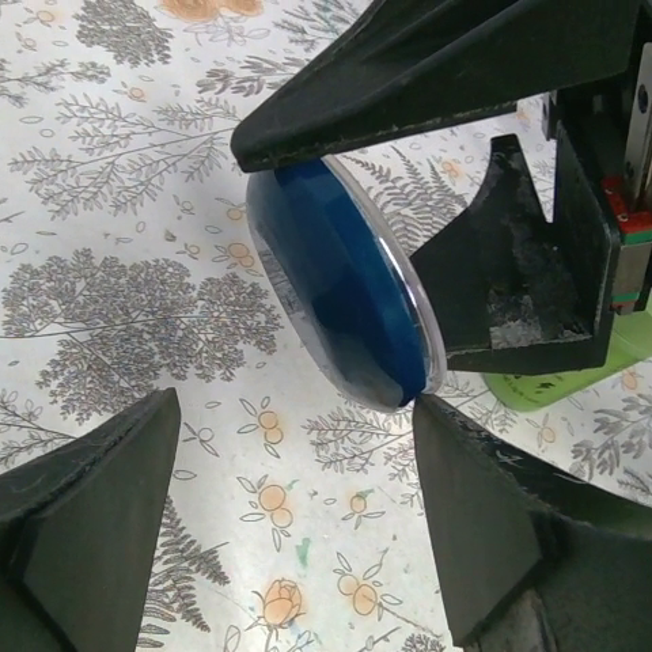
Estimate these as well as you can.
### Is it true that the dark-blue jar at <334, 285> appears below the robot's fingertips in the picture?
no

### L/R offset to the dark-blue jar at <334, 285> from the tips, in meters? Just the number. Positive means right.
+0.009

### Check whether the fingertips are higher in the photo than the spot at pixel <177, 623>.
yes

